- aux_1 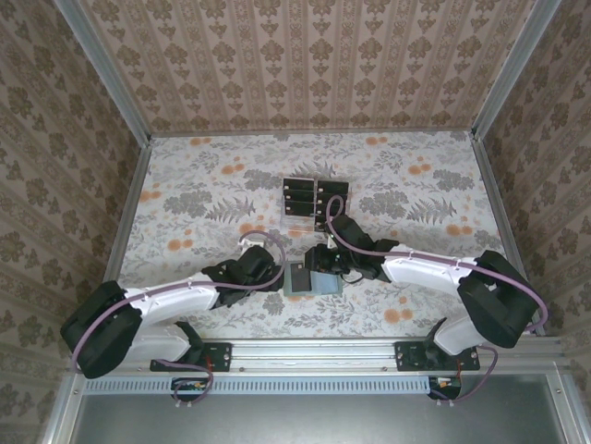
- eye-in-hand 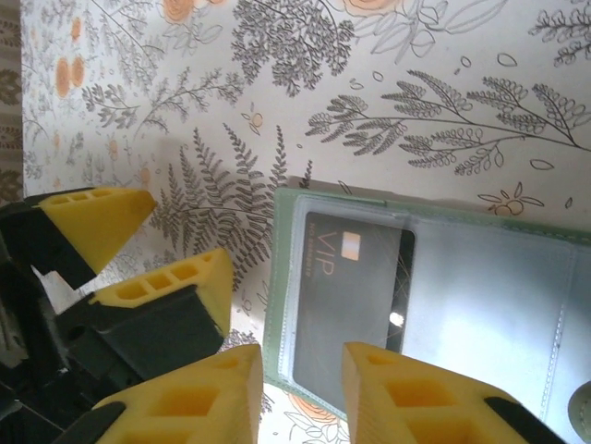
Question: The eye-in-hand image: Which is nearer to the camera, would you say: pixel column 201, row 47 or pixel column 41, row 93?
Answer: Pixel column 201, row 47

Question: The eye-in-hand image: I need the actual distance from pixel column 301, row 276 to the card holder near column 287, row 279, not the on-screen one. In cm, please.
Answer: 1.0 cm

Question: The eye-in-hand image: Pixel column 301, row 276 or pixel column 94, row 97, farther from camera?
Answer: Pixel column 94, row 97

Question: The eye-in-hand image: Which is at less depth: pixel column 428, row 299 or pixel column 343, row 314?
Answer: Pixel column 428, row 299

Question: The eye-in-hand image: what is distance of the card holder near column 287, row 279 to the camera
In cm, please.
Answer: 18.9 cm

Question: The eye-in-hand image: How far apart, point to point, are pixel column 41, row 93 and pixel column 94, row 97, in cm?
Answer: 15.1 cm

